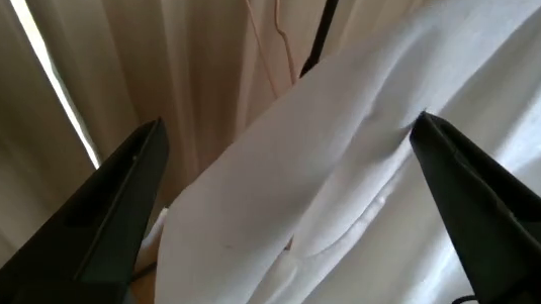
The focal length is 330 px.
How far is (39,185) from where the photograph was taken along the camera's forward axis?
2.450 ft

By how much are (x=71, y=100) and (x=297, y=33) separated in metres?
0.571

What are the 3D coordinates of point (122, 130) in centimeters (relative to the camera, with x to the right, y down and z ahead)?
(-34.3, -5.0, 74.7)

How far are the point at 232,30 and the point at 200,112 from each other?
0.978 ft

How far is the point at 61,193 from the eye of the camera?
0.799 meters

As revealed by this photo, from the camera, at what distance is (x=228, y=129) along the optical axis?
3.270 ft

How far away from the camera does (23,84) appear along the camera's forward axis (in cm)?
51.7

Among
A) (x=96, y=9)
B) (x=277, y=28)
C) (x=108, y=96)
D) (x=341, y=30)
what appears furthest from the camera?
(x=341, y=30)

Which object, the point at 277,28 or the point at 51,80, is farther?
the point at 277,28

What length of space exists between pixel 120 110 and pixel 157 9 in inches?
10.34

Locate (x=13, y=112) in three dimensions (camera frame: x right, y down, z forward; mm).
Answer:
(-453, -70, 561)

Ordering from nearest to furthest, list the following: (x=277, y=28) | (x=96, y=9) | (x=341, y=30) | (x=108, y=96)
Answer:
(x=96, y=9) → (x=108, y=96) → (x=277, y=28) → (x=341, y=30)

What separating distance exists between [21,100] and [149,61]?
229 mm

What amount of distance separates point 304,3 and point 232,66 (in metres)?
0.240

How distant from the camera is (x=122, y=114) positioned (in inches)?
28.65

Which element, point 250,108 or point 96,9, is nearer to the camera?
point 96,9

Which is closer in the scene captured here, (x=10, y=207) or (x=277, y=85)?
(x=10, y=207)

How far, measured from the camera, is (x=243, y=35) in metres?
0.721

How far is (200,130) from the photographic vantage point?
100.3 centimetres

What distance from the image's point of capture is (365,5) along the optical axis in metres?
0.937

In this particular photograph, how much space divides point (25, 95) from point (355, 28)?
0.870m

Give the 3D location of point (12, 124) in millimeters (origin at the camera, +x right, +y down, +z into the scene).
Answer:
(-475, -51, 586)

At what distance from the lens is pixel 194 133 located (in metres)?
1.011
